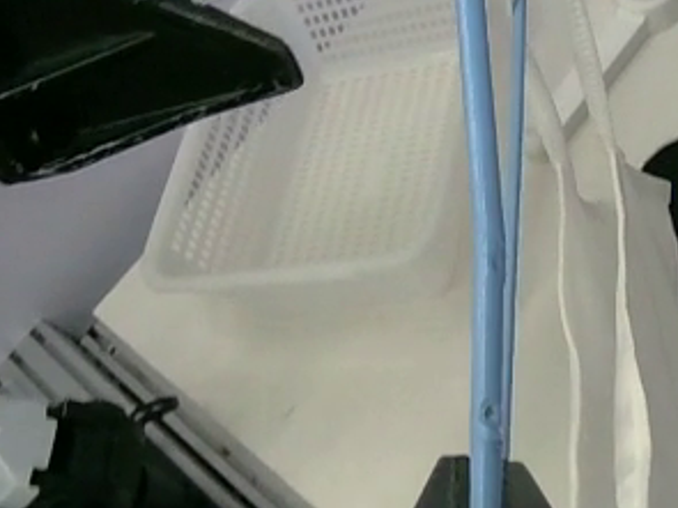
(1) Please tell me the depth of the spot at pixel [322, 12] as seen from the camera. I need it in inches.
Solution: Close to 35.4 inches.
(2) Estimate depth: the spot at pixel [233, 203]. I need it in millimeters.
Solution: The depth is 836 millimeters.
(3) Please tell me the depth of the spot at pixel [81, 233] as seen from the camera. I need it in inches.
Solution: The spot at pixel [81, 233] sits about 37.5 inches away.
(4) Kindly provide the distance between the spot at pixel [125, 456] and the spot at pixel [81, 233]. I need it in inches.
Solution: That's roughly 14.2 inches.
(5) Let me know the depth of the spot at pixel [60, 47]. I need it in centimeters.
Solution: Its depth is about 25.5 centimeters.
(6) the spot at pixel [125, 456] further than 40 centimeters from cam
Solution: Yes.
